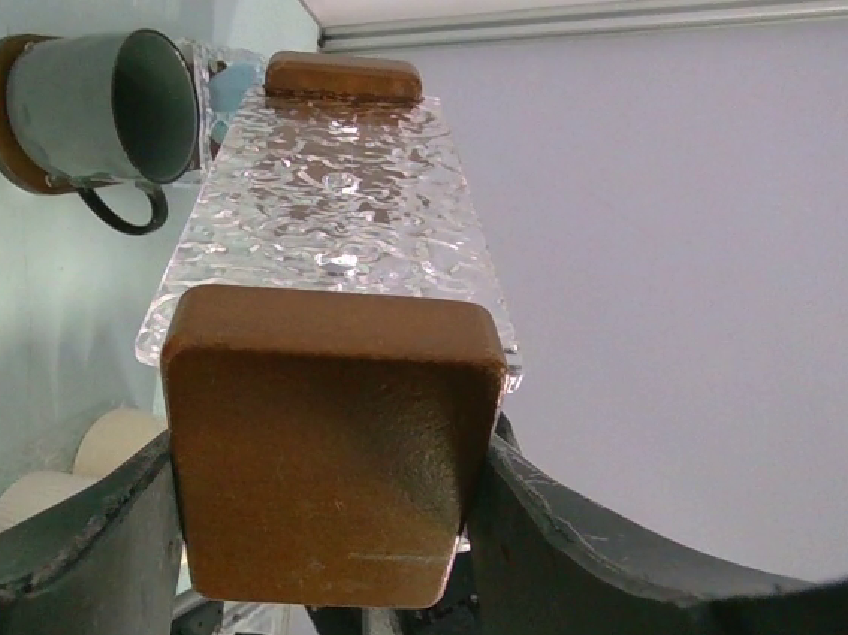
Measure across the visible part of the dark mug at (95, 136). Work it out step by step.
Physical size ≈ 11.3 cm
Opposite edges: (19, 144), (197, 126)
Apparent size = √((197 - 19)² + (144 - 126)²) = 179 px
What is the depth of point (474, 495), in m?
0.120
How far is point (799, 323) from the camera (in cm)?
73.0
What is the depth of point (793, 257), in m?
0.733
